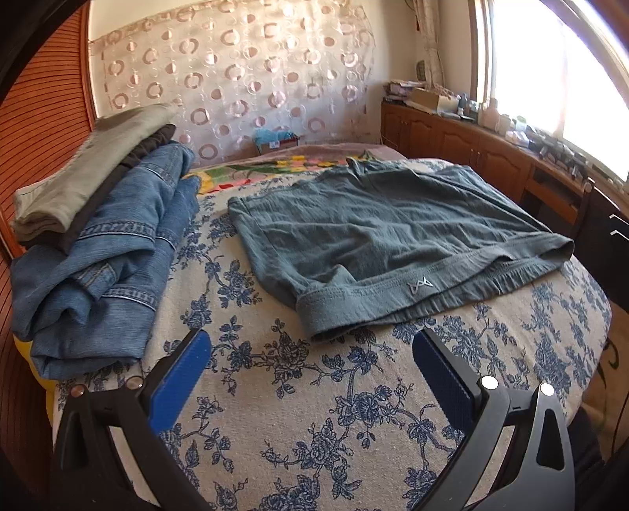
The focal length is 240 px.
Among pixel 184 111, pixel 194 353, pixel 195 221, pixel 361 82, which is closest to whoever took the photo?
pixel 194 353

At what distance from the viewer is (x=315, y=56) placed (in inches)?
55.43

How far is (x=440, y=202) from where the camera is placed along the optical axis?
11.35 inches

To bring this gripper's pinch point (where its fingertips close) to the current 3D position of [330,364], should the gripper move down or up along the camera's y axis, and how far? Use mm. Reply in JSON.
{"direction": "down", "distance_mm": 33}

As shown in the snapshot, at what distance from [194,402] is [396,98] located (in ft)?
7.495

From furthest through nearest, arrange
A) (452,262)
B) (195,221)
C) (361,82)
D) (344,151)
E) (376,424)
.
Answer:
(361,82), (344,151), (195,221), (452,262), (376,424)

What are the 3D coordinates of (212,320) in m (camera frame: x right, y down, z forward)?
(-0.080, 0.048, 0.177)

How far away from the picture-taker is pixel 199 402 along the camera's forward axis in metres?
0.127

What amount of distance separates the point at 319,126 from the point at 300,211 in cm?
188.8

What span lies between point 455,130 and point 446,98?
32.0 centimetres

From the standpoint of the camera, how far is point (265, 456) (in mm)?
104

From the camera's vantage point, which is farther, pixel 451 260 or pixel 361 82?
pixel 361 82

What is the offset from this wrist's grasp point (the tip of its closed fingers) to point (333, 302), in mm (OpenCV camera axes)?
(14, -9, 21)

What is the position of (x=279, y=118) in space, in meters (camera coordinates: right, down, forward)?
(-0.273, -1.162, 1.718)

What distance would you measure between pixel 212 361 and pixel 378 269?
0.151 metres

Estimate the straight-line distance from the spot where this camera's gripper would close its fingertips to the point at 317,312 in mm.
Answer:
17

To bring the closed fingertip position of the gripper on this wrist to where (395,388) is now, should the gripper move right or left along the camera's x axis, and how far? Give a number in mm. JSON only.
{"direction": "right", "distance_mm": 53}

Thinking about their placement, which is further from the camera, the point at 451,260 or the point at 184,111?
the point at 184,111

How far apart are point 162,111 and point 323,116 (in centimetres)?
191.0

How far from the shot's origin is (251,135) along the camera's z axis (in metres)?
1.737

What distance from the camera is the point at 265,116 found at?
1.677 metres

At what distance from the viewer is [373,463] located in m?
0.097

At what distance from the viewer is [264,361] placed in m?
0.152

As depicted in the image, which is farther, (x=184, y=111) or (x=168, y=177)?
(x=184, y=111)

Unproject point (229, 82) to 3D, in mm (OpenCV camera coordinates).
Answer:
(-632, -1357, 1392)

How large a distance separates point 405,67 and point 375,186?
2289 mm

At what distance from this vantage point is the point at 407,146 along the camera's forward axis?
68.48 inches
